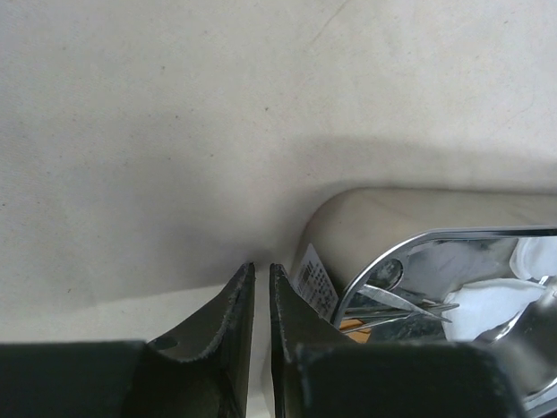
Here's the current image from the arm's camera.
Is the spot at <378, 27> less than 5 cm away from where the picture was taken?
No
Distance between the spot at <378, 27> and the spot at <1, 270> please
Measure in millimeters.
146 mm
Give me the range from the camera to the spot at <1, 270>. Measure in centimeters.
11.3 cm
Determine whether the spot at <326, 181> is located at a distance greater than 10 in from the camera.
No
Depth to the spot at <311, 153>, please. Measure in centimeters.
13.0 cm
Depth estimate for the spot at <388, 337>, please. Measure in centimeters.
22.0 cm
